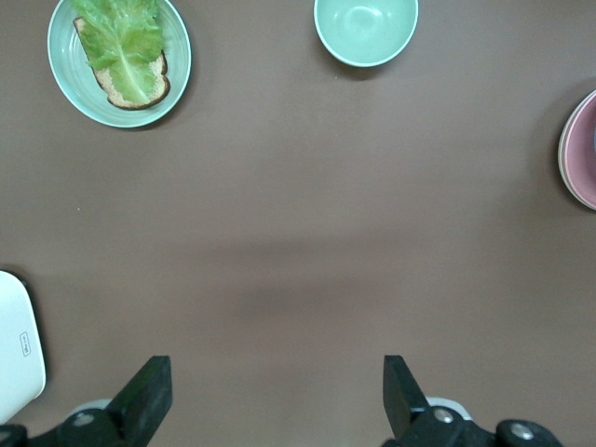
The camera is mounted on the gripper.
Tell me the distance from the viewpoint to the point at column 268, row 51. I need it in cm. Just the number.
52.1
I'm wondering how far the point at column 12, row 318 is from the point at column 14, row 371. I need it in cm. Just the number.
7.8
Taking depth into account, what's the distance between the point at column 200, row 315 and the point at column 192, row 339, in cm? Just the number.
4.7
Could you work out the distance between the point at column 268, row 51 and the point at column 524, row 233, in cm? Just the number.
48.3
Which is nearer to us in this shot, the point at column 479, row 433 or the point at column 12, row 318?
point at column 479, row 433
